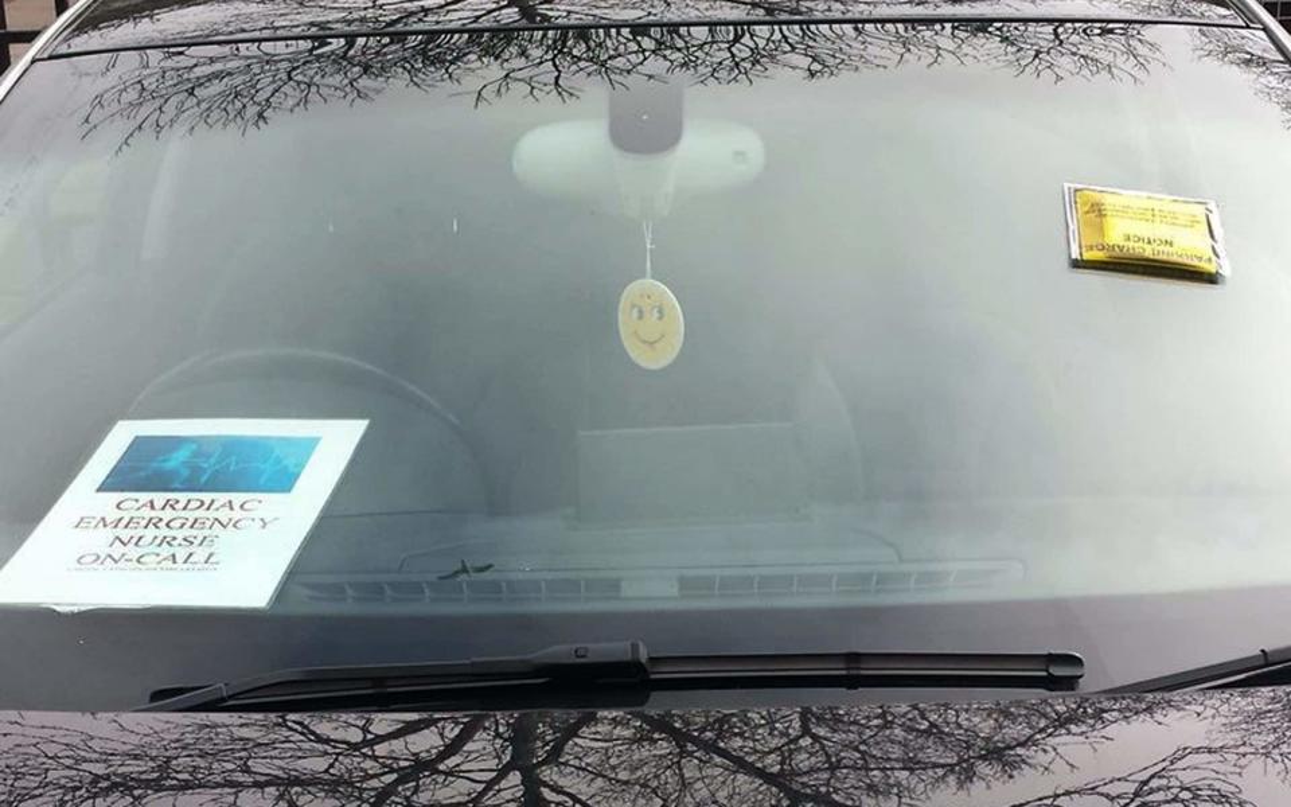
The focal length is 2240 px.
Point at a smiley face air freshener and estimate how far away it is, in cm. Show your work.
Position in the image: (650, 319)
Endpoints: (644, 225), (655, 369)
Span in pixels = sqrt((655 - 644)**2 + (369 - 225)**2) = 144 px
Physical span ~ 13.1 cm
Depth = focal length * physical span / span in pixels = 2240 * 13.1 / 144 = 203.8 cm
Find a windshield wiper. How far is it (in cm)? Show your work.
Position in the image: (607, 675)
Endpoints: (143, 709), (1077, 662)
Span in pixels = sqrt((1077 - 143)**2 + (709 - 662)**2) = 935 px
Physical span ~ 72.6 cm
Depth = focal length * physical span / span in pixels = 2240 * 72.6 / 935 = 173.9 cm
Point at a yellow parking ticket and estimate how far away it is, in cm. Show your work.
Position in the image: (1145, 233)
Endpoints: (1067, 217), (1223, 249)
Span in pixels = sqrt((1223 - 1067)**2 + (249 - 217)**2) = 159 px
Physical span ~ 14.8 cm
Depth = focal length * physical span / span in pixels = 2240 * 14.8 / 159 = 208.5 cm
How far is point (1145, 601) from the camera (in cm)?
183.7
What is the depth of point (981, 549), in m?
1.89
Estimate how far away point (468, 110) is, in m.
2.14
